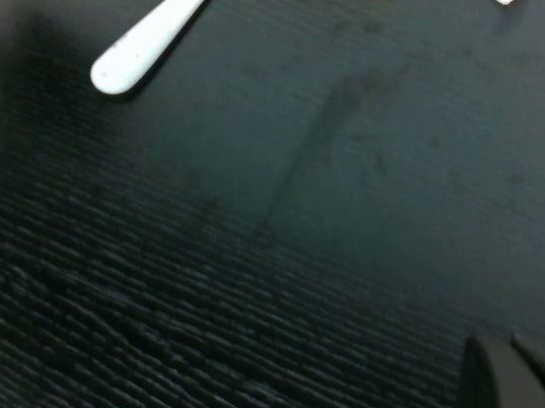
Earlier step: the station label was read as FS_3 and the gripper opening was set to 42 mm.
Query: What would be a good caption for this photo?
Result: A white rounded handle resting on a dark, grainy tabletop.
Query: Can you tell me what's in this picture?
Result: A slim white object with a rounded end, perhaps a utensil handle, lies on a dark wood-grain surface, with a bit of another white item at the top edge and a blurry dark shape in the bottom right corner.
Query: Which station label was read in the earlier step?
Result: FS_3
Query: Find the distance between the pale grey plastic knife located at (157, 33) and the camera. Use a full sentence.
Result: The pale grey plastic knife located at (157, 33) sits 30.2 cm from the camera.
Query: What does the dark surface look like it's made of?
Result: Wood, or a wood-grain finish
Query: How far away from the viewer does pixel (524, 170) sit? Tell me briefly.
Result: The range from the camera to pixel (524, 170) is 27.9 cm.
